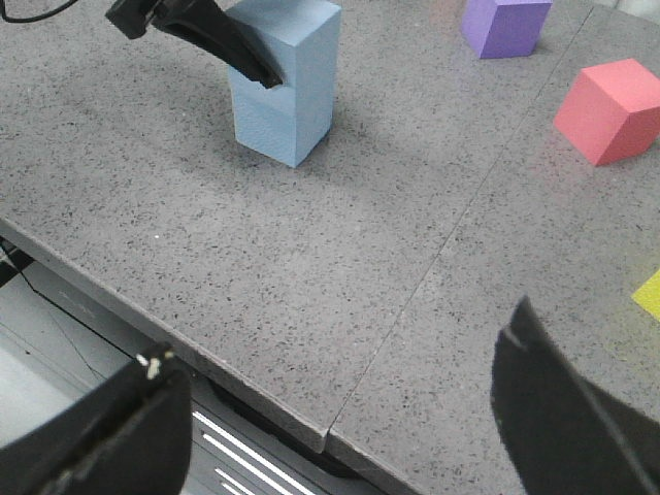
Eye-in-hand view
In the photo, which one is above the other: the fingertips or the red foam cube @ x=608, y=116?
the red foam cube @ x=608, y=116

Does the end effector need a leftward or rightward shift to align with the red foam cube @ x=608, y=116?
right

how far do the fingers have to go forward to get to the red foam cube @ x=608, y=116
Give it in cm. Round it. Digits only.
34

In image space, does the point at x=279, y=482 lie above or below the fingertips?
below

